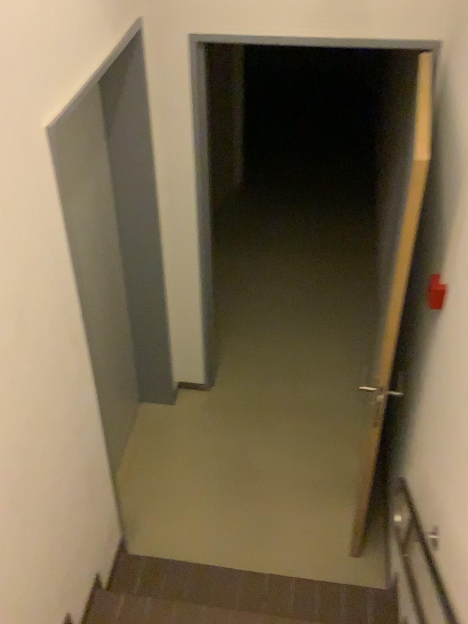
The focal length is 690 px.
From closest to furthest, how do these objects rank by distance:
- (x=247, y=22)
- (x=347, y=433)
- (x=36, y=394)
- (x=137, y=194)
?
(x=36, y=394), (x=247, y=22), (x=137, y=194), (x=347, y=433)

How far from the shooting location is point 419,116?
2.23 metres

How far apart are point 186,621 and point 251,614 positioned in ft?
0.82

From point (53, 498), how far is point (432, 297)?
148 centimetres

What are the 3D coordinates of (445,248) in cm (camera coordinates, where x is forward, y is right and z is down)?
(238, 73, -22)

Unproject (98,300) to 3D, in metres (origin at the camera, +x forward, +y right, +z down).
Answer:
(3.04, -0.59, -0.05)

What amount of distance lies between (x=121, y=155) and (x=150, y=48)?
1.56ft

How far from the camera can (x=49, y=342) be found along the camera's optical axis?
2.05 metres

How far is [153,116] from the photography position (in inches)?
117

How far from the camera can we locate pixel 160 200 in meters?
3.19

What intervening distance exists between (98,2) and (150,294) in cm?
158

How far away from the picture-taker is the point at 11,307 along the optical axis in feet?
5.76

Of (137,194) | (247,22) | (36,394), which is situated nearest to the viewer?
(36,394)

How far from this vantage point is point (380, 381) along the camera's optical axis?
258 cm

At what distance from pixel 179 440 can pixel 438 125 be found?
82.9 inches

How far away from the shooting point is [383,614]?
275cm

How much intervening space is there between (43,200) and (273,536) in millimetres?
2076

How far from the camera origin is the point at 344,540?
3255 mm

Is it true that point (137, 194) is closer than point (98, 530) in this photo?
No

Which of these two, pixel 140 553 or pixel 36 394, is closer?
pixel 36 394

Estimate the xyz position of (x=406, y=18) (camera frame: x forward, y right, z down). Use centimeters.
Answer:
(259, 66, -111)

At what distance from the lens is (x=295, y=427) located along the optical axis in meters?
3.82

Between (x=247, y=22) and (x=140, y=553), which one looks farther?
(x=140, y=553)
